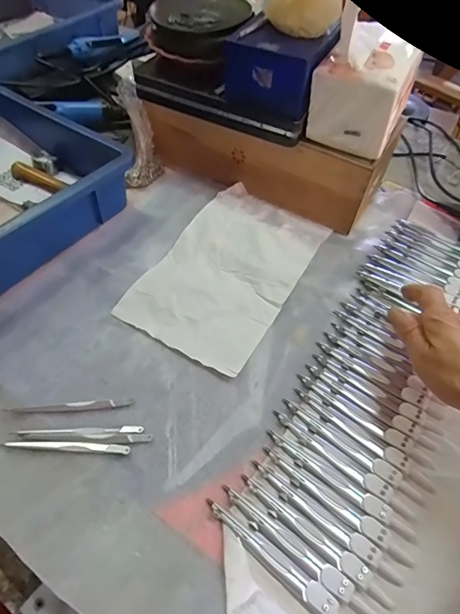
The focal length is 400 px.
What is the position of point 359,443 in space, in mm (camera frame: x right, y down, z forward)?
(113, 119, 346)

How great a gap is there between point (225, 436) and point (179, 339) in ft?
0.347

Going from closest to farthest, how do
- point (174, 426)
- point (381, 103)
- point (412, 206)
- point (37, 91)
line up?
point (174, 426)
point (381, 103)
point (412, 206)
point (37, 91)

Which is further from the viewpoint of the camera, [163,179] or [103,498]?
[163,179]

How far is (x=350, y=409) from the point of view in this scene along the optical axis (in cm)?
36.5

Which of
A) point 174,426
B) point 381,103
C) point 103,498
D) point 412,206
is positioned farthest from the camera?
point 412,206

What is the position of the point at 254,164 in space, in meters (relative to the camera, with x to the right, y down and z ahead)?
(0.032, -0.187, 0.520)

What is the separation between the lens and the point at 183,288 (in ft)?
1.426

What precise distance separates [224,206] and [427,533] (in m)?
0.400

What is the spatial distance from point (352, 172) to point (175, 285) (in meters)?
0.239

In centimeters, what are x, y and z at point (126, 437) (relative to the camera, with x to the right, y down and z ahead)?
(-8.8, 11.2, 33.8)

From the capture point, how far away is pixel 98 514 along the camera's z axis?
11.66 inches

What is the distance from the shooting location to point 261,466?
0.332 m

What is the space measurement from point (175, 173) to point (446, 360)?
436 millimetres

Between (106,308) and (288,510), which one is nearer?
(288,510)

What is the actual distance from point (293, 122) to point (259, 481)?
0.364 meters

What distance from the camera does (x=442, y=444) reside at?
13.73 inches

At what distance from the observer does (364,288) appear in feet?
1.503

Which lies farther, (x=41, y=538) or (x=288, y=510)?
(x=288, y=510)

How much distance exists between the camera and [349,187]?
46.8cm

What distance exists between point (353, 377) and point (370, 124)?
0.858 feet

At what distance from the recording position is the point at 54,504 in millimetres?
298

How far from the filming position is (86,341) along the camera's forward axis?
399mm
